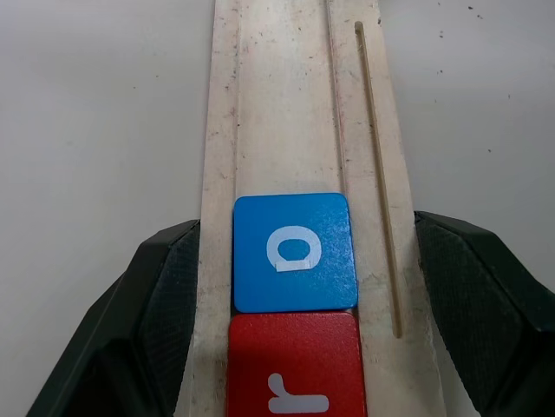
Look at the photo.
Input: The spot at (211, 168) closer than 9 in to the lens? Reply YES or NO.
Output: YES
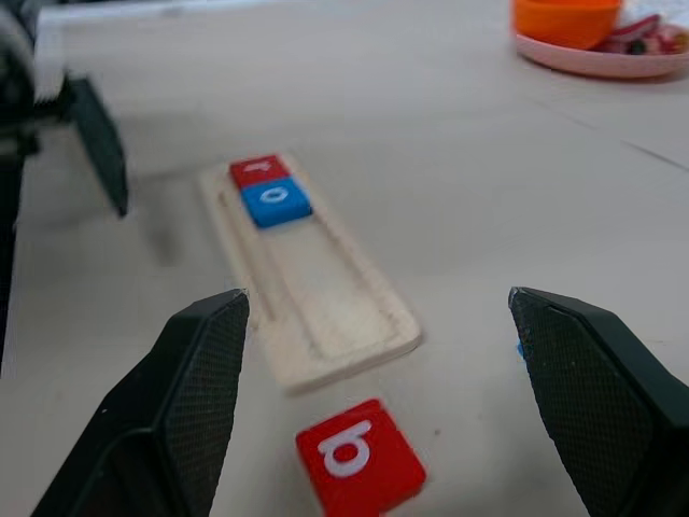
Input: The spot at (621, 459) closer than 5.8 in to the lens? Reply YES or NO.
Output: YES
